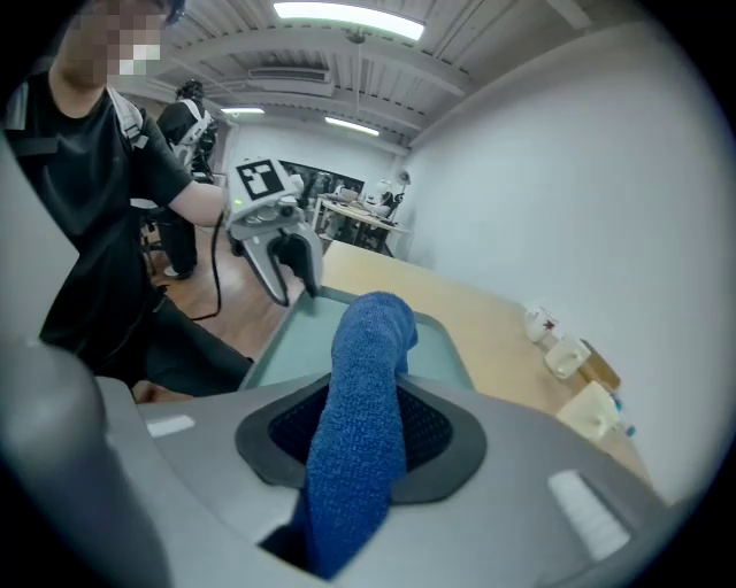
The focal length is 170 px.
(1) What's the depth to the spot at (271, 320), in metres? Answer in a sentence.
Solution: From the lens, the spot at (271, 320) is about 1.164 m away.
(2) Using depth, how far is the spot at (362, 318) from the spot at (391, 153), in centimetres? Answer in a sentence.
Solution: The real-world distance between the spot at (362, 318) and the spot at (391, 153) is approximately 576.8 cm.
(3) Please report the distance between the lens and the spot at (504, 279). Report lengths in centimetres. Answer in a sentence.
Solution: The spot at (504, 279) lies at roughly 90.9 cm from the camera.
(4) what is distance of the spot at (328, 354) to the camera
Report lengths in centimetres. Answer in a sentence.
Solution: The z-distance from the camera to the spot at (328, 354) is 18.1 cm.
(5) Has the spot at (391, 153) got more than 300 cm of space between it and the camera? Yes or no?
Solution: yes
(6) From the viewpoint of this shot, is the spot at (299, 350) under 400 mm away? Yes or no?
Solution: yes
